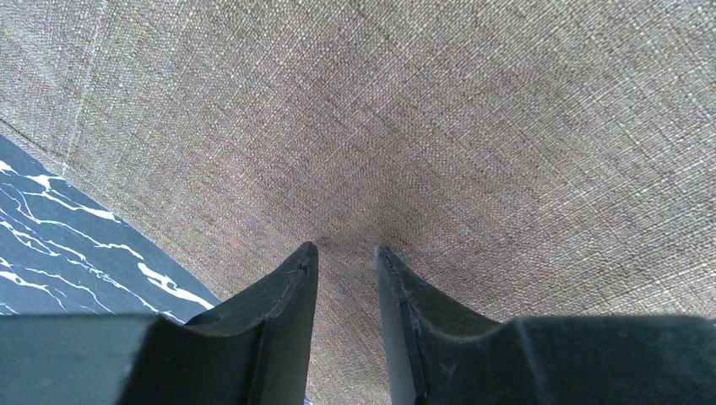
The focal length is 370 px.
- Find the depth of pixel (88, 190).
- Approx. 0.172 m
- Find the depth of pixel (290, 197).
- Approx. 0.145 m
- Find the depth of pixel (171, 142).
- Approx. 0.143 m
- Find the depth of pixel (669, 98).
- Approx. 0.094 m
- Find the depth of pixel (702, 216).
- Approx. 0.110 m
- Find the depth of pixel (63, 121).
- Approx. 0.150 m
